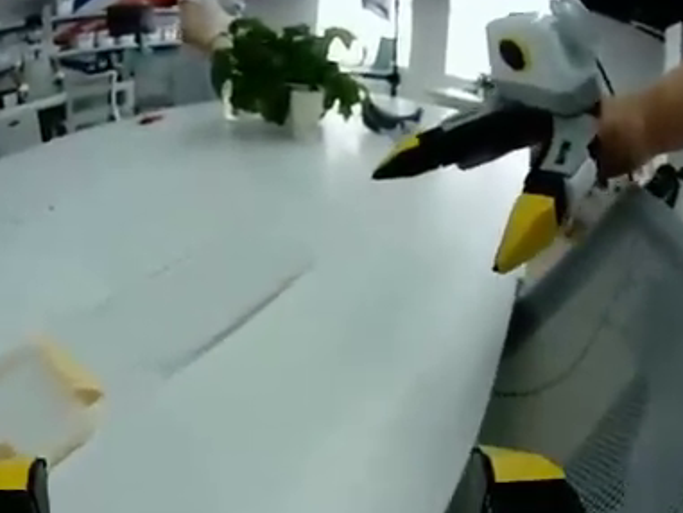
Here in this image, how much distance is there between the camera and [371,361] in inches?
10.98

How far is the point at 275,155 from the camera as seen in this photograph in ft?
2.366

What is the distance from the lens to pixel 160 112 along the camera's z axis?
115.6cm

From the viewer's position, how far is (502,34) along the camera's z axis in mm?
218

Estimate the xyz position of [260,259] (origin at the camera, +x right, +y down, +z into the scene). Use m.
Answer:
(-0.082, 0.003, 0.382)

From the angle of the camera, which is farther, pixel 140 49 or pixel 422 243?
pixel 140 49

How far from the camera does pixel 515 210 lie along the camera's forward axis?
7.91 inches

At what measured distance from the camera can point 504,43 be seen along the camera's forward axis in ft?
0.721

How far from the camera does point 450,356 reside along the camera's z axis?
295 mm

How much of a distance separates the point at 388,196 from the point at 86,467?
0.519 m

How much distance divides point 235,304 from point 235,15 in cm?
170.2

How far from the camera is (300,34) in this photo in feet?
2.549

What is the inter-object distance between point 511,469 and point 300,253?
33.6 cm

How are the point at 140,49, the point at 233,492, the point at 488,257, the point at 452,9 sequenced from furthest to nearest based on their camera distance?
the point at 452,9
the point at 140,49
the point at 488,257
the point at 233,492

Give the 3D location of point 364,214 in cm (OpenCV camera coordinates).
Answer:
(3.2, -5.6, 51.2)

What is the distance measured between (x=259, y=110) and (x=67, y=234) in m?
0.560

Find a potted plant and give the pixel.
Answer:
[284, 70]

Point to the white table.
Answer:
(216, 282)

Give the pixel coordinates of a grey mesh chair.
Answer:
(682,390)

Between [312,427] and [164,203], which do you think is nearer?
[312,427]
